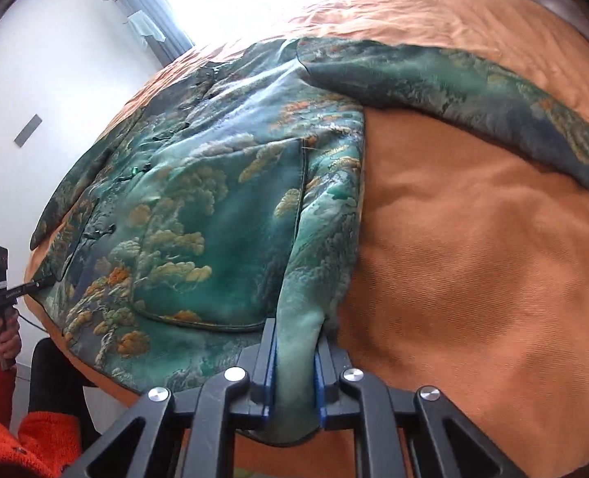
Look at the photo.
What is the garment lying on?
An orange cloth surface

Roughly how far is the surface at (263, 177) from the patch pocket @ (224, 238) in the actual scene (cm)? Round it.
Around 5 cm.

What is the distance between the camera and the surface at (337, 247) (cm)? Round it.
Around 11 cm.

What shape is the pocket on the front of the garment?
Roughly square

the patch pocket @ (224, 238) further than 20 cm from cam
Yes or no?
No.

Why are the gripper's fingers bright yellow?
They're not yellow; they're black

